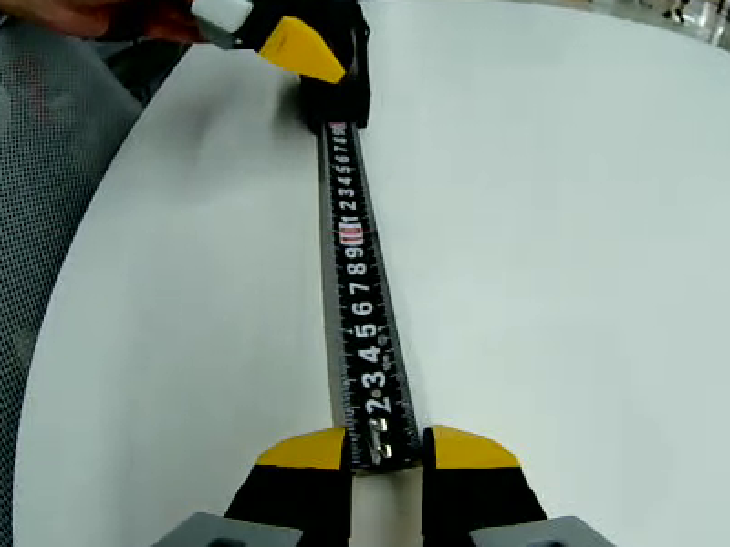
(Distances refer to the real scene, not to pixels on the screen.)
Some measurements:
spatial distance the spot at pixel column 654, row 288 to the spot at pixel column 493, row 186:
11 centimetres.
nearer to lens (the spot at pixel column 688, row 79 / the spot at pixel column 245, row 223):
The spot at pixel column 245, row 223.
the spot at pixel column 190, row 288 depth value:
18 centimetres.
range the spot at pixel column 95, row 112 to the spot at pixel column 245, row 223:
22 centimetres.
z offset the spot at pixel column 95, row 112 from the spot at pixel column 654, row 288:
11 centimetres.
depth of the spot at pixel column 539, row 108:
27 centimetres.
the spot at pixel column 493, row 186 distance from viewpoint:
21 centimetres.
